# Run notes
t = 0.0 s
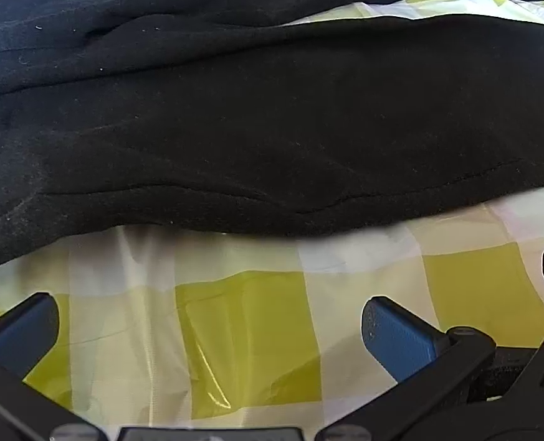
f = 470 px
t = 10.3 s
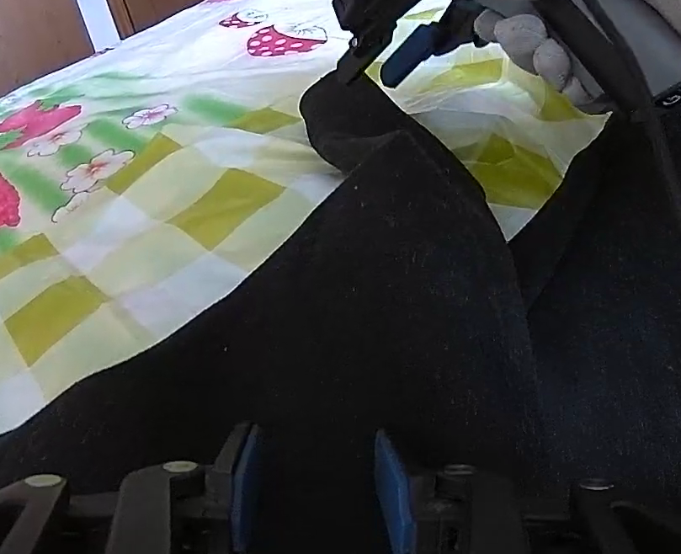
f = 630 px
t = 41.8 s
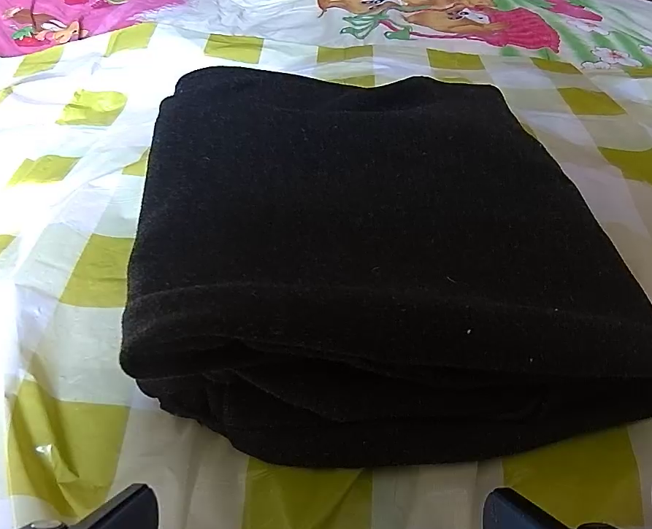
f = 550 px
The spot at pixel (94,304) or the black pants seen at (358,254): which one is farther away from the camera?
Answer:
The spot at pixel (94,304).
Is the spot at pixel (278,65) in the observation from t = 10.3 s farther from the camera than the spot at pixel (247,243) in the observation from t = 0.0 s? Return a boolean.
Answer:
True
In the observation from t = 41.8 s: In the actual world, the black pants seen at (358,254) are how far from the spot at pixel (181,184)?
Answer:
8.8 centimeters.
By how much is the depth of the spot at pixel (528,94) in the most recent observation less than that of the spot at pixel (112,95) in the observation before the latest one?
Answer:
19.2 centimeters.
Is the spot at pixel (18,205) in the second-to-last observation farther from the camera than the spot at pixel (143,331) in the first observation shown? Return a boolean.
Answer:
True
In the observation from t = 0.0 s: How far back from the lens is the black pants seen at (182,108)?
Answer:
23.9 centimeters.
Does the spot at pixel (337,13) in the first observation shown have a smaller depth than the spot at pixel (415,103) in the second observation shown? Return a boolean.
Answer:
True
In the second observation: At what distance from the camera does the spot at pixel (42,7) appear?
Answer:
189.7 centimeters.
